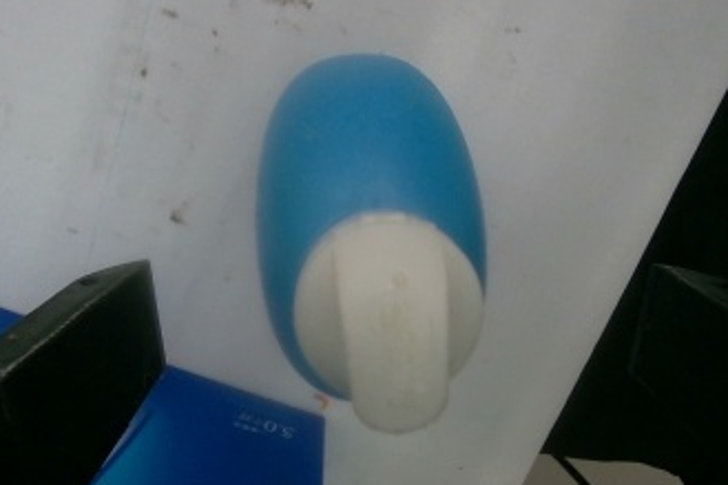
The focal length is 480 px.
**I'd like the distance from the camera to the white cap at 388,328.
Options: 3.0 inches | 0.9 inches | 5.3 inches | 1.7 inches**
3.0 inches

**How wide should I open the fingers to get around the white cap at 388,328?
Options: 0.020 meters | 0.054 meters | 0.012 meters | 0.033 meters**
0.033 meters

